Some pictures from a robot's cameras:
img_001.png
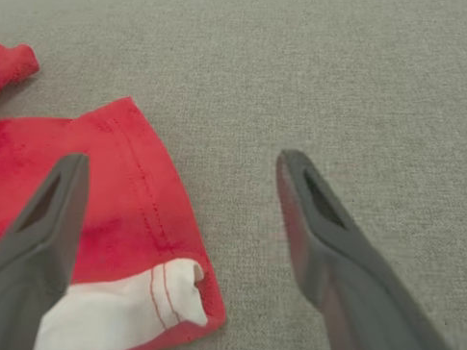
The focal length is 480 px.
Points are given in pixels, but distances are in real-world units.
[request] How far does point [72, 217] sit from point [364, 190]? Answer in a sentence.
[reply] The distance from point [364, 190] to point [72, 217] is 14.0 centimeters.
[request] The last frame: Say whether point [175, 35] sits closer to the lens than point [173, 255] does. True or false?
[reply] false
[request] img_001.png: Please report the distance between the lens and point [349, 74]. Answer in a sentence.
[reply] The z-distance from the camera to point [349, 74] is 26.1 centimeters.
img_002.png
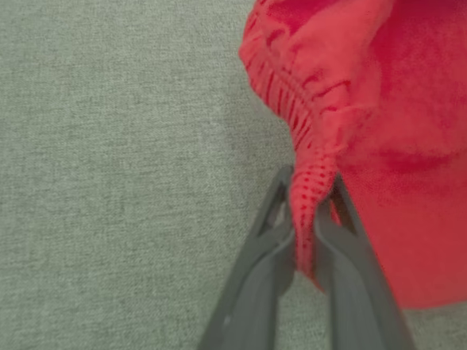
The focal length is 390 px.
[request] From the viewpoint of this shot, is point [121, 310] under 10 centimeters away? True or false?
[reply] false
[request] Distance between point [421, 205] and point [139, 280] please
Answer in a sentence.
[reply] A straight line from point [421, 205] to point [139, 280] would be 12.1 centimeters long.
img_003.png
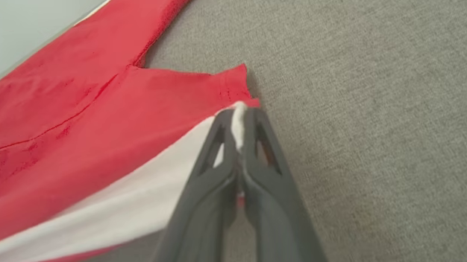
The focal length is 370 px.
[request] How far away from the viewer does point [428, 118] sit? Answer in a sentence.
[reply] The photo places point [428, 118] at a depth of 16.1 centimeters.
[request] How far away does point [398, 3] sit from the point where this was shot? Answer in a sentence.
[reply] Relative to the camera, point [398, 3] sits at a depth of 19.5 centimeters.
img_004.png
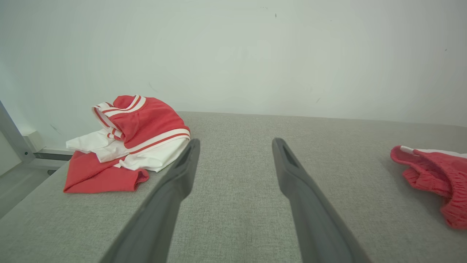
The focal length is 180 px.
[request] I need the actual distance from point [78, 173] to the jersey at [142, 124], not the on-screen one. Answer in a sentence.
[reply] The Euclidean distance from point [78, 173] to the jersey at [142, 124] measures 11.8 centimeters.
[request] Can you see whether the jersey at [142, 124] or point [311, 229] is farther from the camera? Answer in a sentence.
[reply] Of the pair the jersey at [142, 124] and point [311, 229], the one farther out is the jersey at [142, 124].
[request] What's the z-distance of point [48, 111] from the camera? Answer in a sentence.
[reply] The distance between the lens and point [48, 111] is 69.0 centimeters.
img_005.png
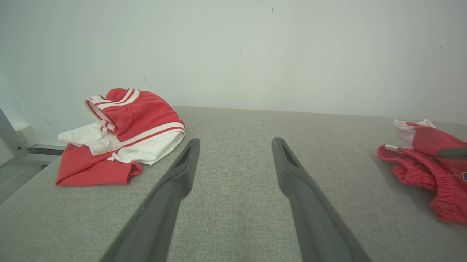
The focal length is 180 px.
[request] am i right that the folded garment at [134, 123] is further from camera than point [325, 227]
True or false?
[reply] true
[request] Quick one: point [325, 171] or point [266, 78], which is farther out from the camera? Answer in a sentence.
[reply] Of the two, point [266, 78] and point [325, 171], the farther is point [266, 78].
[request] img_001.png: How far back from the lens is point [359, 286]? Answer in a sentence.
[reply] The photo places point [359, 286] at a depth of 7.8 centimeters.
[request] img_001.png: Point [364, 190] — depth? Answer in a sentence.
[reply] Along the camera's viewing axis, point [364, 190] is 20.4 centimeters out.
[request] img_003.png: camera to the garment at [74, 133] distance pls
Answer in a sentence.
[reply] The z-distance from the camera to the garment at [74, 133] is 28.1 centimeters.
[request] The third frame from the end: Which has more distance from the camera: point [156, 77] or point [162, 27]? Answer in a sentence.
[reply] Between point [162, 27] and point [156, 77], the more distant from the lens is point [162, 27].
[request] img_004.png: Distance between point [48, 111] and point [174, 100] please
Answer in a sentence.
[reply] The segment joining point [48, 111] and point [174, 100] has a length of 54.5 centimeters.
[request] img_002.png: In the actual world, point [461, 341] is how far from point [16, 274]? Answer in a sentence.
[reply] Measured in 3D, the distance from point [461, 341] to point [16, 274] is 17.5 centimeters.
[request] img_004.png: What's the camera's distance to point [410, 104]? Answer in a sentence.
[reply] The distance between the lens and point [410, 104] is 61.7 centimeters.
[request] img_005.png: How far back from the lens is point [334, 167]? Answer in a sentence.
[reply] Measured from the camera, point [334, 167] is 27.6 centimeters away.
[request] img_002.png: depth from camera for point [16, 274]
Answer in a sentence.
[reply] The photo places point [16, 274] at a depth of 16.0 centimeters.
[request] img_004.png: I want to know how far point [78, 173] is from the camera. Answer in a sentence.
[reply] Point [78, 173] sits 25.9 centimeters from the camera.
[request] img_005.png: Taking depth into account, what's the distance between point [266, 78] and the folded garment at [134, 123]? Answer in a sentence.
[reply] A string stretched from point [266, 78] to the folded garment at [134, 123] would measure 45.9 centimeters.
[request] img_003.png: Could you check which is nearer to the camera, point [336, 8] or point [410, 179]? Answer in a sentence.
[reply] For point [336, 8] versus point [410, 179], closer to the camera is point [410, 179].
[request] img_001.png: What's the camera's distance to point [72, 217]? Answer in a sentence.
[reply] The depth of point [72, 217] is 9.4 centimeters.
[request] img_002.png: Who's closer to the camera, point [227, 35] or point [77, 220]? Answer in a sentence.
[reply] Looking at point [227, 35] and point [77, 220], the camera sits closer to point [77, 220].
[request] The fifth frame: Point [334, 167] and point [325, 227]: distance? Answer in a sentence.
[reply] Point [334, 167] and point [325, 227] are 25.1 centimeters apart.
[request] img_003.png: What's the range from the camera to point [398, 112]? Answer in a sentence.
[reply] The range from the camera to point [398, 112] is 16.9 centimeters.
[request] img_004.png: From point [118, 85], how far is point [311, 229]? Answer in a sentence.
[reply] The distance separating point [118, 85] and point [311, 229] is roughly 75.2 centimeters.
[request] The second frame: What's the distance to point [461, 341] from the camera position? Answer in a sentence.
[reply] From where the picture was taken, point [461, 341] is about 14.3 centimeters away.
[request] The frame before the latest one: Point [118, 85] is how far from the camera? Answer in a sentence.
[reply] The estimated depth of point [118, 85] from the camera is 62.9 centimeters.
